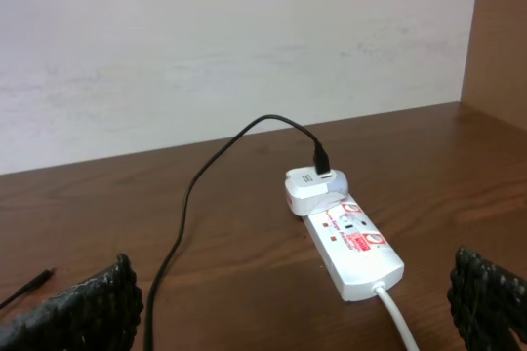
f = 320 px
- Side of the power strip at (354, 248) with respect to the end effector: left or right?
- Right, judging by the image.
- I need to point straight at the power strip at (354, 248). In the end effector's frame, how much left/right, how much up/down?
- Move 63 mm to the right and 118 mm down.
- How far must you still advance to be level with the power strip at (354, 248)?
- 174 mm.
